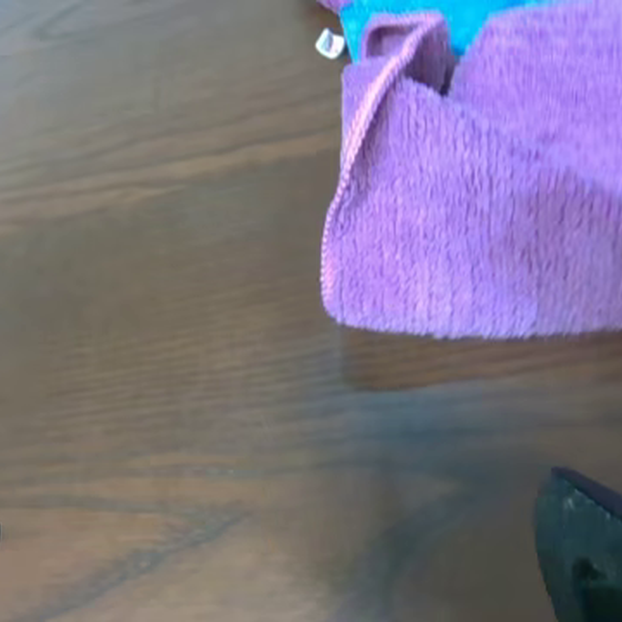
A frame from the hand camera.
Is the purple cloth near 574,197 closer to the image's right edge than to its left edge?
Yes.
If the purple cloth near 574,197 were pushed a little toward the right edge of the frame, would it get farther from the centre?
Yes.
